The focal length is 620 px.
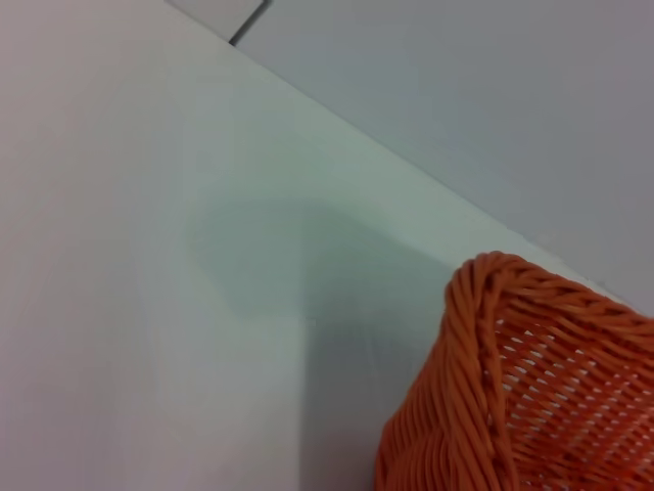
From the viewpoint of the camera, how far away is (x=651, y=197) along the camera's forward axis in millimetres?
456

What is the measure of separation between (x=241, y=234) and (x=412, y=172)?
0.182m

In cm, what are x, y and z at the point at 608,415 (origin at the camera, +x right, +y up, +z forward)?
(12.9, -7.5, 28.2)

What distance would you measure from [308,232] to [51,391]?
150 mm

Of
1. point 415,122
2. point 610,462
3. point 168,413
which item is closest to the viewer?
point 168,413

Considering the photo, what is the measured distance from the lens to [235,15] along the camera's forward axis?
0.326 m

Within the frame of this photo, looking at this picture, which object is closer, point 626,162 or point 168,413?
point 168,413

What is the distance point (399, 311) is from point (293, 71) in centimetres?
15.0

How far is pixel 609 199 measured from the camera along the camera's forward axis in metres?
0.459

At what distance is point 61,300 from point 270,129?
15.9 cm

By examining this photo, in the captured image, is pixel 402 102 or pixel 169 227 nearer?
pixel 169 227

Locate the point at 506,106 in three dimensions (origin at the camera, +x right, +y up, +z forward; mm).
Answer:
(114, 86, 383)

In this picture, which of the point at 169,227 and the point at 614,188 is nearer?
the point at 169,227

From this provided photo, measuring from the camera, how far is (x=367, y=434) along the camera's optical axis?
0.869 feet

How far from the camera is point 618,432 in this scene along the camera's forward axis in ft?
0.940

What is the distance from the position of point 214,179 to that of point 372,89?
0.456ft

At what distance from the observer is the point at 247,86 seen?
1.082ft

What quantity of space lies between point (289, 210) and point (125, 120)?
0.286ft

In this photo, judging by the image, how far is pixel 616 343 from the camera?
267 mm

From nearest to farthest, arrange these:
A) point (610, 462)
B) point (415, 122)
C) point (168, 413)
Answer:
point (168, 413)
point (610, 462)
point (415, 122)

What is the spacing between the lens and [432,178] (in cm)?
43.6

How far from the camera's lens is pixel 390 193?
38.3 centimetres

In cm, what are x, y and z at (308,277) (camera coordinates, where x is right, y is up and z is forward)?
(-0.6, -1.4, 28.8)
